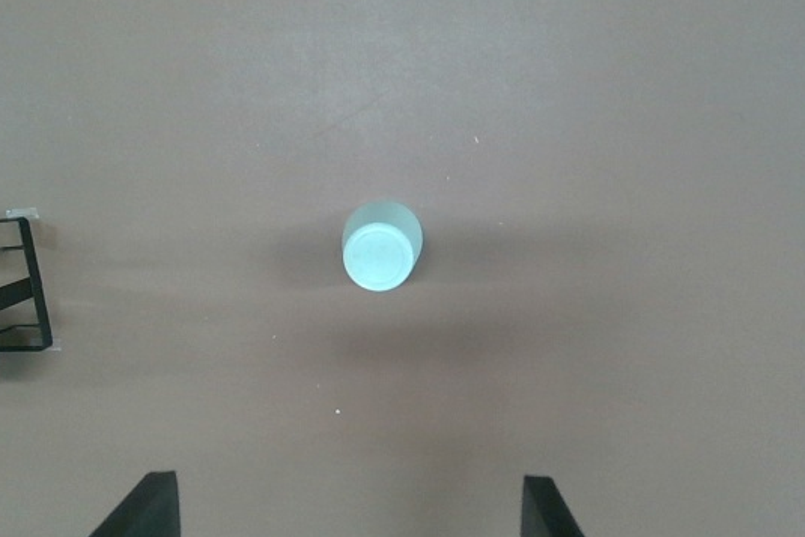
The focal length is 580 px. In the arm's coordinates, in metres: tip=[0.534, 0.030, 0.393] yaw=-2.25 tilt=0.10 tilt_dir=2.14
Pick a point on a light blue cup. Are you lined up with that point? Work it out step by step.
Light blue cup: pixel (382, 238)
Spot straight below the gripper: (389, 271)
Gap right in the image ≈ -0.005 m
Gap up in the image ≈ 0.027 m
Image right, in the arm's axes = (cos(yaw), sin(yaw)) = (cos(-2.25), sin(-2.25)) = (-0.628, -0.778)
Image up, in the arm's axes = (-sin(yaw), cos(yaw)) = (0.778, -0.628)
Move = gap right × image right + gap up × image up = -0.005 × (-0.628, -0.778) + 0.027 × (0.778, -0.628) = (0.024, -0.013) m
Goal = tip + move = (0.534, 0.030) + (0.024, -0.013) = (0.558, 0.017) m
Length of the move = √(0.024² + (-0.013)²) = 0.027 m
Lined up (within 0.02 m)? 0.027 ≥ 0.02, so no
